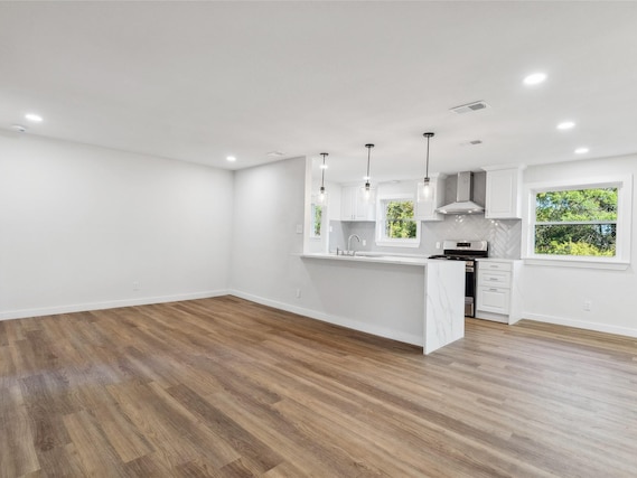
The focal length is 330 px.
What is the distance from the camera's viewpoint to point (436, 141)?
422 cm

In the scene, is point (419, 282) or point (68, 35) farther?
point (419, 282)

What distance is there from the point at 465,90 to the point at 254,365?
309 cm

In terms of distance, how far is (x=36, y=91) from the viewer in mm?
3110

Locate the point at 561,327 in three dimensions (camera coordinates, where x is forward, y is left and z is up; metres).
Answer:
(4.96, -3.66, -1.33)

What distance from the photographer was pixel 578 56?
7.23 feet

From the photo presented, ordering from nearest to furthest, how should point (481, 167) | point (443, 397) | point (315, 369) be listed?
1. point (443, 397)
2. point (315, 369)
3. point (481, 167)

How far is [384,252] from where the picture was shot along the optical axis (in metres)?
7.44

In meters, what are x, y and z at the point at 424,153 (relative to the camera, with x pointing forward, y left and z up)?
(4.86, -1.57, 1.25)

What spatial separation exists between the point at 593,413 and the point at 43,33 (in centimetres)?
464

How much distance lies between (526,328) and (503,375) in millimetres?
2195

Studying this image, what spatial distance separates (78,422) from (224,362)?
1254 mm

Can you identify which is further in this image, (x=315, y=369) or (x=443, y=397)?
(x=315, y=369)

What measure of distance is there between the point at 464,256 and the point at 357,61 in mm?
4482

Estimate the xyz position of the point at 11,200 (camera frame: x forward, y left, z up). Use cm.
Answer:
(449, 411, 51)

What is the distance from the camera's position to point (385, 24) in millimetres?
1948

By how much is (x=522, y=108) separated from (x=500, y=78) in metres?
0.72

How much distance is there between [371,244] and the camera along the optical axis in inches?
309

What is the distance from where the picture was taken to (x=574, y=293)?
4.99 m

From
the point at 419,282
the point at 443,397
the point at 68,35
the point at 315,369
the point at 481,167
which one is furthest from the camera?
the point at 481,167

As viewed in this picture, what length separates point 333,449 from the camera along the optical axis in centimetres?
195

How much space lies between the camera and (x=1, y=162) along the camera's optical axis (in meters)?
4.42

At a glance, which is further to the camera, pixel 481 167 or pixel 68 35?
pixel 481 167
